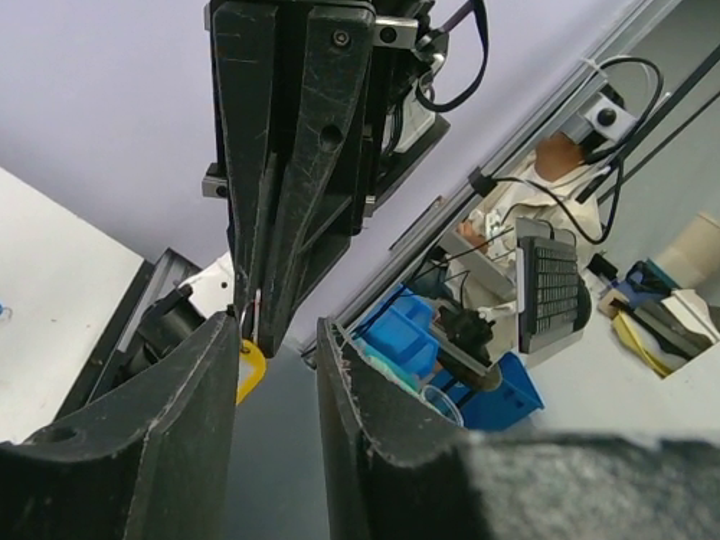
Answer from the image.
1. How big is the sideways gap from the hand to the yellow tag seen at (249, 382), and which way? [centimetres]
1.1 centimetres to the left.
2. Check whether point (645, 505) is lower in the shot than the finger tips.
Yes.
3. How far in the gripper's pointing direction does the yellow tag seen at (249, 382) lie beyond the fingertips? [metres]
~0.011 metres.
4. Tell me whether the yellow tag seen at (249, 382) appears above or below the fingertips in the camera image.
Below.
